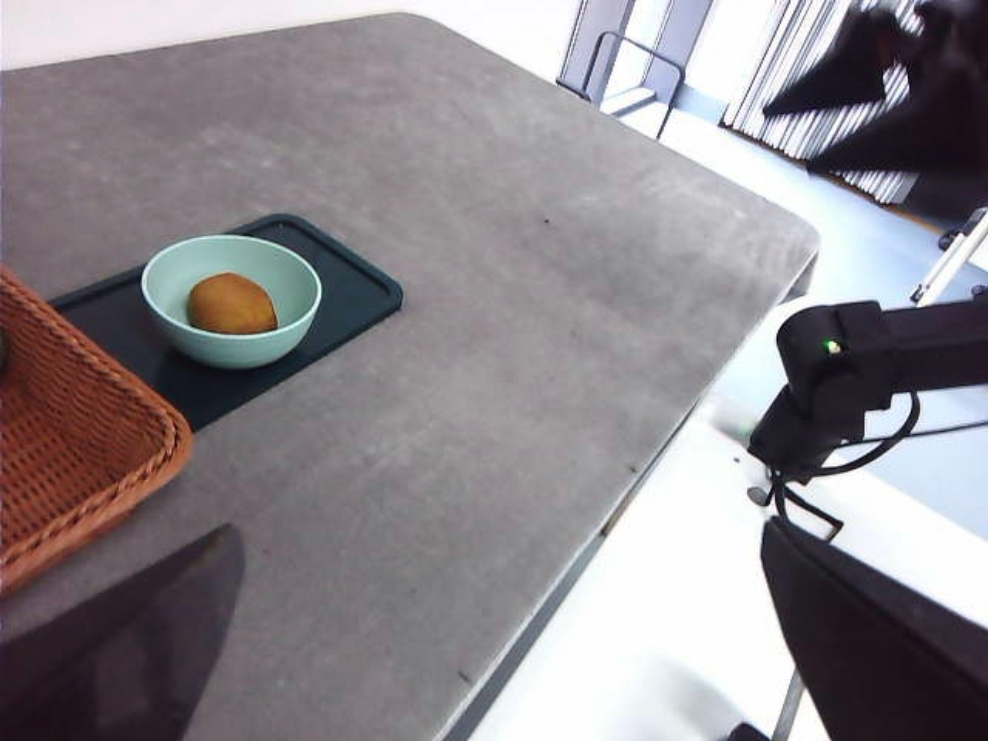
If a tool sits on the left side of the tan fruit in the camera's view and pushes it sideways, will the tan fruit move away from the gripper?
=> no
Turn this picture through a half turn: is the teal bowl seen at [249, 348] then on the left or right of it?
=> right
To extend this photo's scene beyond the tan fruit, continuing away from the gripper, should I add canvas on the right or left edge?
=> left
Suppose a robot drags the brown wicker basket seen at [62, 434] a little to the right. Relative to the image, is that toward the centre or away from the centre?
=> toward the centre
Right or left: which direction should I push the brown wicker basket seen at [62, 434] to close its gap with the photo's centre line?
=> right
